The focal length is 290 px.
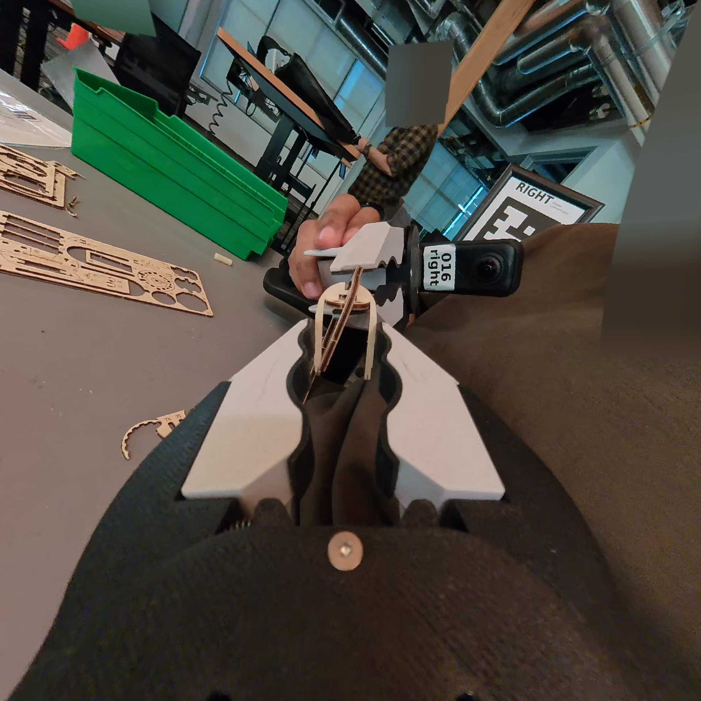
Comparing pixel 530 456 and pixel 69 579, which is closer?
pixel 530 456

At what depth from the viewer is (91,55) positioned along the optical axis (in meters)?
2.137

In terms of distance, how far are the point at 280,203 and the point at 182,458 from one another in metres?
0.673

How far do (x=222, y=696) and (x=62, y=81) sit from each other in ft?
11.929

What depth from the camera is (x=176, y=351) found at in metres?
0.262

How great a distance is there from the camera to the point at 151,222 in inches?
16.16

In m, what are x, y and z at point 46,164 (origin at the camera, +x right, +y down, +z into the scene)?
(-0.357, -0.218, 0.345)

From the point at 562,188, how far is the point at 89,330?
939 millimetres

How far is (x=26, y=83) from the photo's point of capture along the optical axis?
84.71 inches

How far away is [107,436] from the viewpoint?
0.587 feet

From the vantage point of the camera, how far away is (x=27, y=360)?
0.183m

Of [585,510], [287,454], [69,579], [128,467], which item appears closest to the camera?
[287,454]

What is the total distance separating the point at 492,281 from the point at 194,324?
0.937 feet

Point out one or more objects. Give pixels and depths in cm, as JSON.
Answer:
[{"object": "dark-edged wooden strip", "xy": [337, 333], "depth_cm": 13.4}, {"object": "green plastic bin", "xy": [171, 167], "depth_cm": 42.3}, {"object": "small round wooden disc", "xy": [347, 302], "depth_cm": 13.5}]

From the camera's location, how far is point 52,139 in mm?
408

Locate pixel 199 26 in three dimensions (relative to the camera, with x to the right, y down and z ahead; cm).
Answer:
(-250.4, -538.0, 487.8)

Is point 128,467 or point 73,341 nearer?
point 128,467

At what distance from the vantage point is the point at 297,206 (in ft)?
14.464
